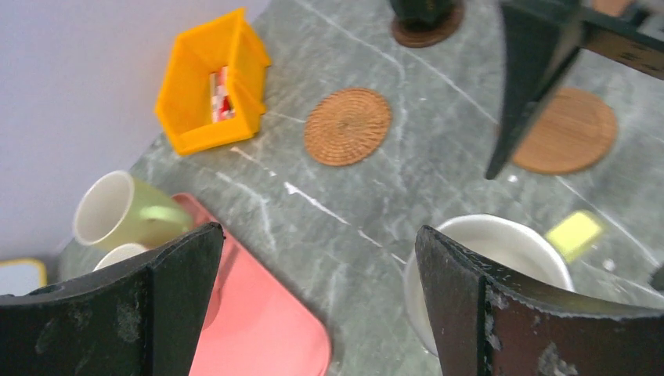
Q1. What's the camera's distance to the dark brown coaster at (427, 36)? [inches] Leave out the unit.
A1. 15.7

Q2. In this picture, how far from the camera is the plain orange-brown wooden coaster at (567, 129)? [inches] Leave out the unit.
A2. 11.6

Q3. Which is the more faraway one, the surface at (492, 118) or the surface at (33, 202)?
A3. surface at (33, 202)

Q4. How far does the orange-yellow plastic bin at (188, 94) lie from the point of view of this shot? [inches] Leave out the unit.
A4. 19.0

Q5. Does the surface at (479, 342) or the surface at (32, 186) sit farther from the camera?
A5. surface at (32, 186)

